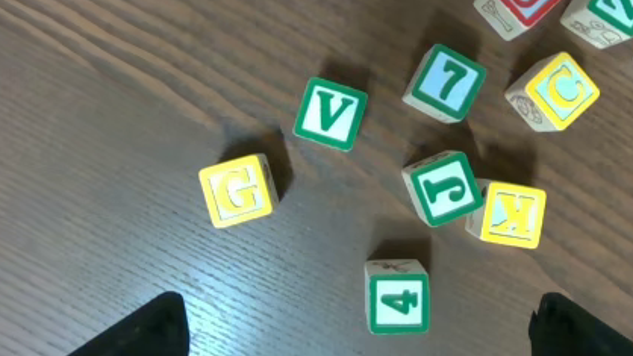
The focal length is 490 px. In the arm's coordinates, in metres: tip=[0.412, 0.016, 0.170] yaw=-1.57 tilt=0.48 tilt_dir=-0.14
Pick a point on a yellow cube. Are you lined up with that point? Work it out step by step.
Yellow cube: pixel (236, 179)
Where the gripper would land: (330, 215)
Error right in the image ≈ -0.046 m
Error up in the image ≈ 0.021 m
Image right, in the arm's axes = (cos(yaw), sin(yaw)) = (cos(-1.57), sin(-1.57)) = (0.001, -1.000)
Image up, in the arm's axes = (-sin(yaw), cos(yaw)) = (1.000, 0.001)
Move = error right * image right + error up * image up = -0.046 * (0.001, -1.000) + 0.021 * (1.000, 0.001) = (0.021, 0.046) m
Target = tip + move = (0.412, 0.016) + (0.021, 0.046) = (0.433, 0.062) m
Distance to move = sqrt(0.021^2 + 0.046^2) = 0.051 m
Lined up (within 0.02 m)? 0.051 >= 0.02, so no
